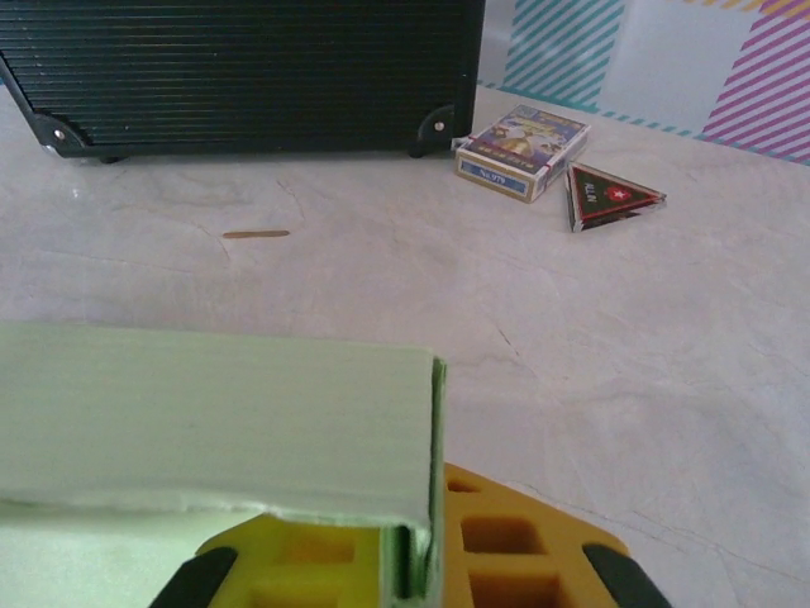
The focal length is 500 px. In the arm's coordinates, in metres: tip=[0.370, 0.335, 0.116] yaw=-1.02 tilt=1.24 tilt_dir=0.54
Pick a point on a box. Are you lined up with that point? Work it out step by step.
Box: at (527, 148)
Going straight down, the gripper lands: below the picture
Gap right in the picture ≈ 0.086 m
Gap up in the picture ≈ 0.268 m
Picture right, in the arm's axes = (cos(yaw), sin(yaw)) = (cos(-1.02), sin(-1.02)) = (0.523, -0.852)
Picture up, in the arm's axes = (-sin(yaw), cos(yaw)) = (0.852, 0.523)
Move = gap right * picture right + gap up * picture up = 0.086 * (0.523, -0.852) + 0.268 * (0.852, 0.523) = (0.273, 0.067) m
New position = tip + move = (0.370, 0.335) + (0.273, 0.067) = (0.643, 0.402) m
Length of the move = sqrt(0.273^2 + 0.067^2) = 0.281 m
Lined up (within 0.02 m)? 0.281 >= 0.02, so no
